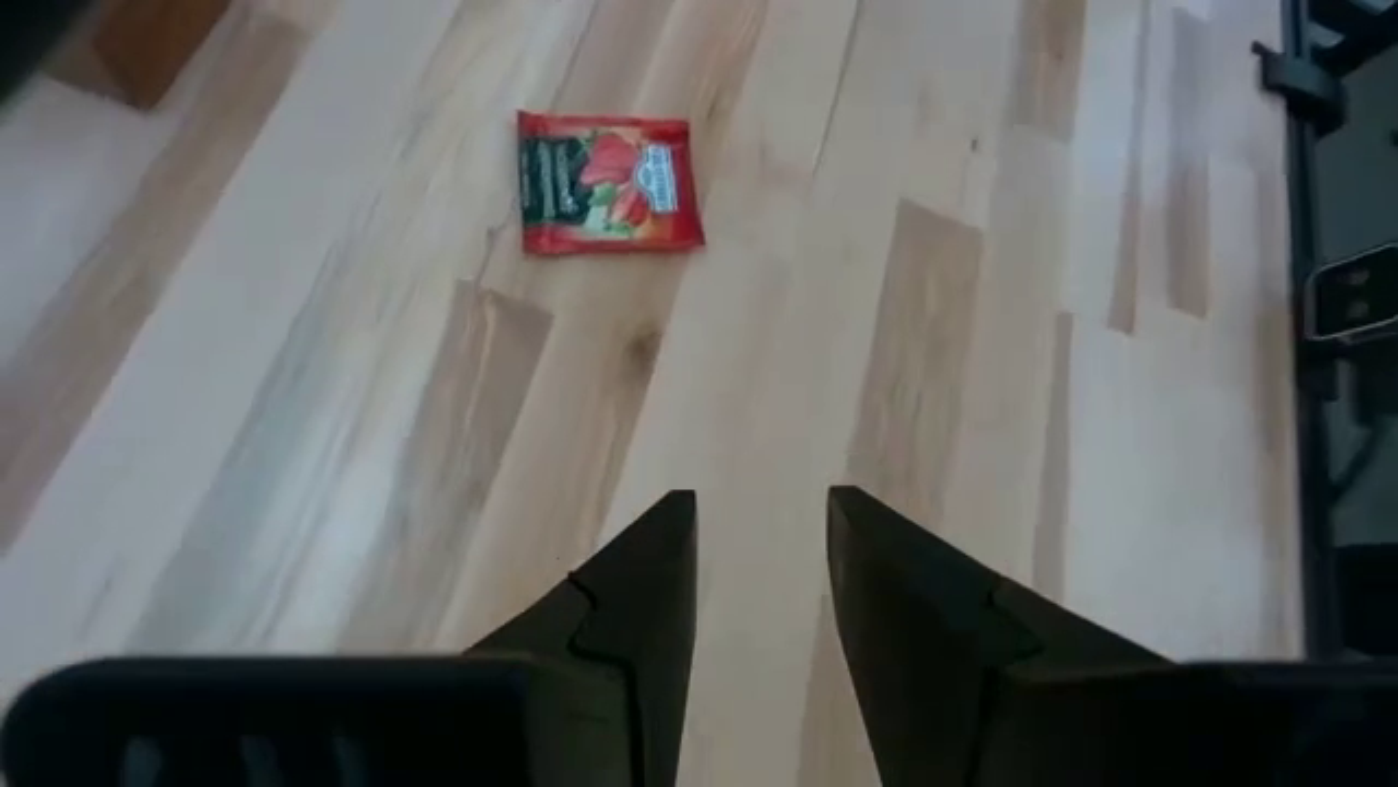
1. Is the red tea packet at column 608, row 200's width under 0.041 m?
no
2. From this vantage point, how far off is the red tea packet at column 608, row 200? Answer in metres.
0.298 m
